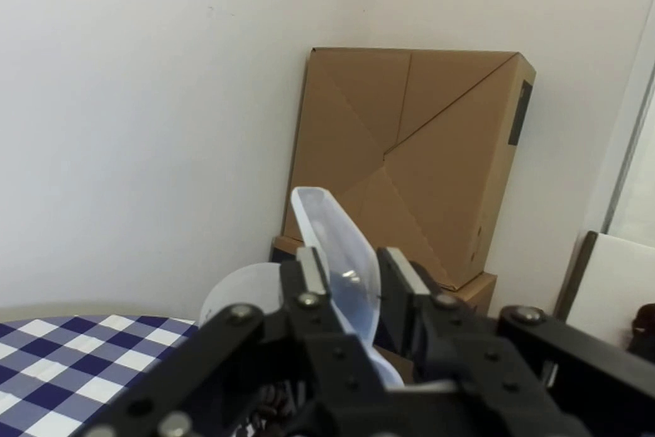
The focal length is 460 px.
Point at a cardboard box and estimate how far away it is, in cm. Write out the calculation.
Location: (411, 120)
Edge pixels: (299, 122), (507, 177)
Apparent size = sqrt((507 - 299)^2 + (177 - 122)^2) = 215 px
Physical size: about 55.0 cm
Depth = focal length * physical size / apparent size = 460 * 55.0 / 215 = 117.7 cm
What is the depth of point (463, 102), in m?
1.055
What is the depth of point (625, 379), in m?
0.098
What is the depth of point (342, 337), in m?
0.105
